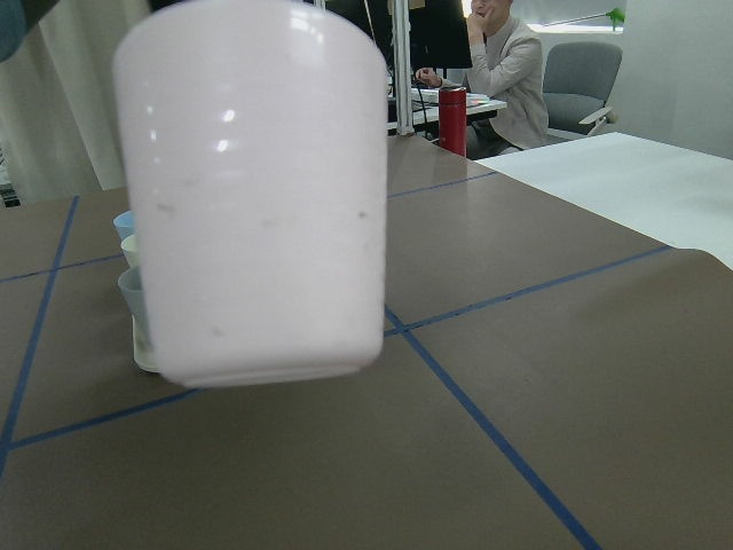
What's the range from the camera to the point at <449, 127> in millimeters? Roughly is fine. Don't use digits. -> One thousand two hundred thirty-nine millimetres
What's the range from the camera to the point at <455, 253> in millimeters? Roughly is fine. Don't use digits. -> Seven hundred forty-five millimetres
What's the range from the camera to the point at <543, 248> in millimeters? Roughly is fine. Don't use digits. -> Seven hundred forty millimetres
What's the range from the camera to the point at <369, 205> in millimeters? Roughly is fine. Don't use digits. -> One hundred fifty-nine millimetres
